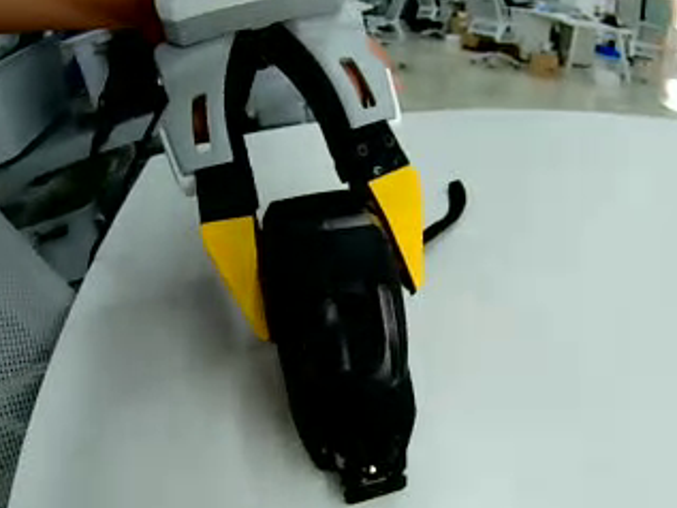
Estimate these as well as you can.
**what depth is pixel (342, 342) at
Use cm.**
14.1 cm.

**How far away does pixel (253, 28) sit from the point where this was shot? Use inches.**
6.7 in.

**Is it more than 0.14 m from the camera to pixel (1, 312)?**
Yep.

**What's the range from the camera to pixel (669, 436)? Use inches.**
5.9 in.

